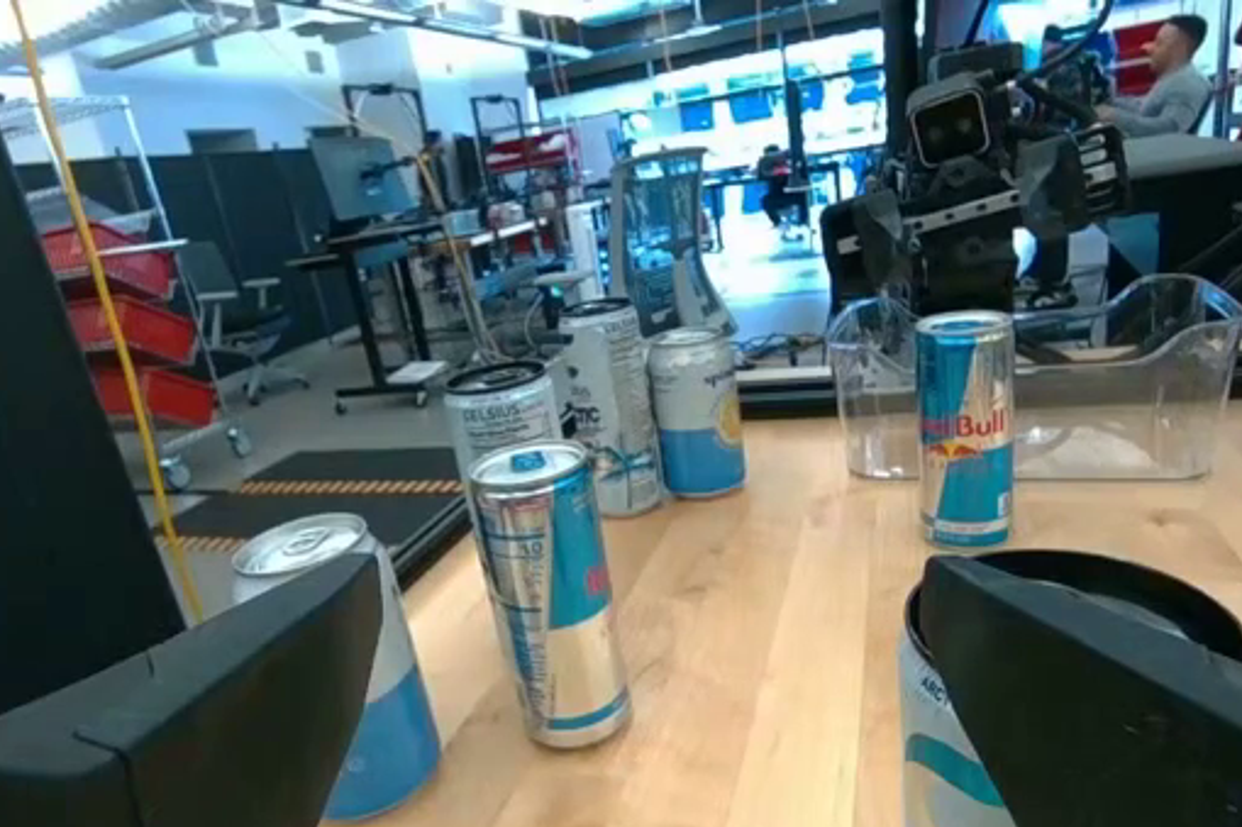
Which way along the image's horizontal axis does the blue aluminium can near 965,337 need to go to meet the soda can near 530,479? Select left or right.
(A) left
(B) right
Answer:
A
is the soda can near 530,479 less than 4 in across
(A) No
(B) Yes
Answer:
B
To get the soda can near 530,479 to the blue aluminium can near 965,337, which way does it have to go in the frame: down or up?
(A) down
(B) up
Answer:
B
